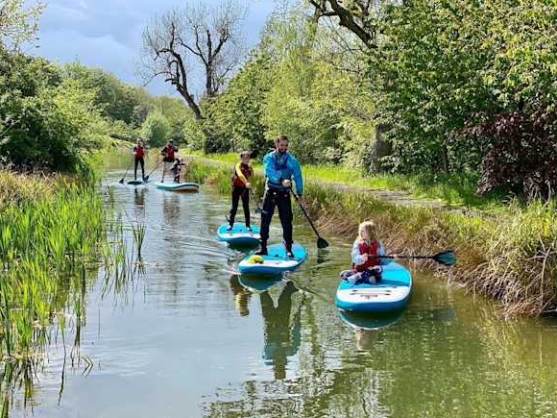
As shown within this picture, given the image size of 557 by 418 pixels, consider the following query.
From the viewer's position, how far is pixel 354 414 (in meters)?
5.03

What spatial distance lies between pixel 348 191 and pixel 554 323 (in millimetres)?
8336

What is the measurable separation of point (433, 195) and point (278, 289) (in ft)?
22.1

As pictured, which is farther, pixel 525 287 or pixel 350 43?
pixel 350 43

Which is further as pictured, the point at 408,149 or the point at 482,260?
the point at 408,149

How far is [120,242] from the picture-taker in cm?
1079

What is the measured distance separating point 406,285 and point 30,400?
469 cm

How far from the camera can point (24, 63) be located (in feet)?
64.2

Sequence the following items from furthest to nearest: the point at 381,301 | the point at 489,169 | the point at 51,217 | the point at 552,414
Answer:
1. the point at 489,169
2. the point at 51,217
3. the point at 381,301
4. the point at 552,414

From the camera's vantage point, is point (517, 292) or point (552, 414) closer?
point (552, 414)

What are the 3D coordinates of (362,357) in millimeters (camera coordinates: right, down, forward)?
(824, 1459, 6348)

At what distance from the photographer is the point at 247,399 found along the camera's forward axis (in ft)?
17.4

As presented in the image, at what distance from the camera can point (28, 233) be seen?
9007 millimetres

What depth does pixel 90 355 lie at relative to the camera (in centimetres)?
630

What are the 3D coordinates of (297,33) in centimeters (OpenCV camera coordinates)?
(73, -688, 2536)

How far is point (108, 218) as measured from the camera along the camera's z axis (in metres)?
14.8

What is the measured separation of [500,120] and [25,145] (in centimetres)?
1287

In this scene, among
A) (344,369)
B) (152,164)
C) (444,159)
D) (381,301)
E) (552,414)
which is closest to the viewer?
(552,414)

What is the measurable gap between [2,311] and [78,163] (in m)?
16.5

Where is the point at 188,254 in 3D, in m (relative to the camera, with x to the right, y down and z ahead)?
(-1.61, 0.81, 11.58)

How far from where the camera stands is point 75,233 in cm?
949

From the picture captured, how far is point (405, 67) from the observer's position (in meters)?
14.2

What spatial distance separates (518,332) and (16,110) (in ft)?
49.9
